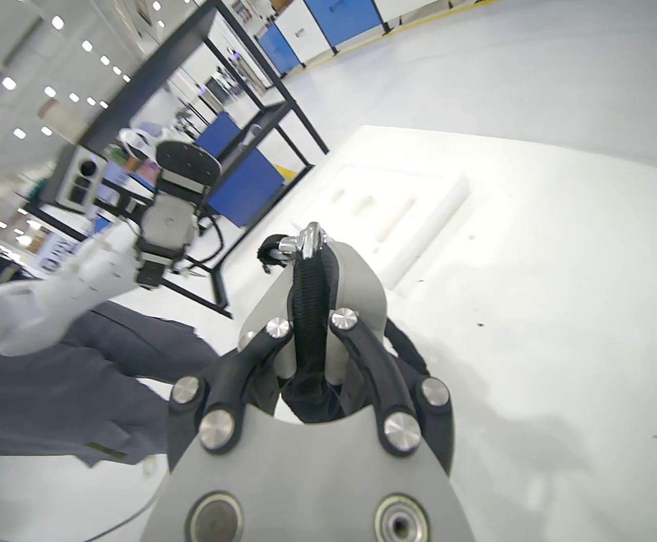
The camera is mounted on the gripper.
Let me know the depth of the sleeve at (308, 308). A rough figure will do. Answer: About 10 cm
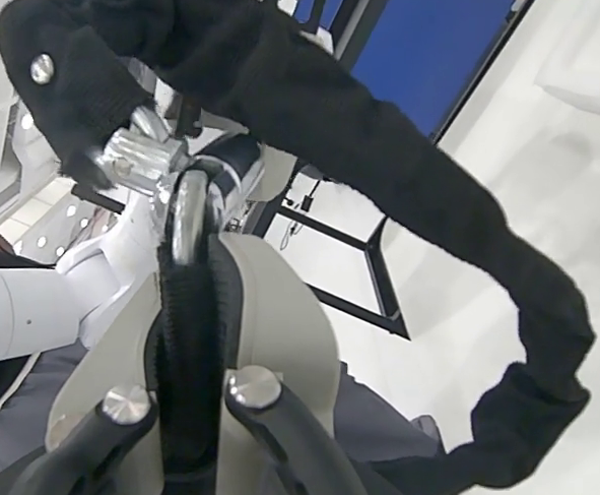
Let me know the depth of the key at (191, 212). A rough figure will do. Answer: About 12 cm
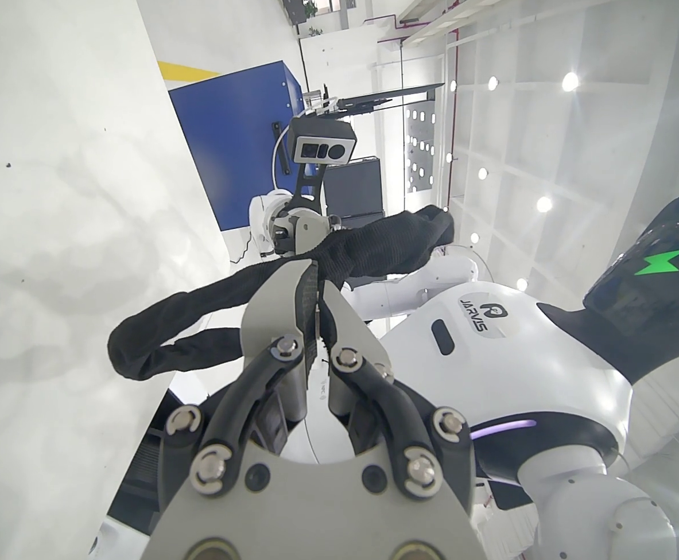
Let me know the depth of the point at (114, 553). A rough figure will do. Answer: About 43 cm
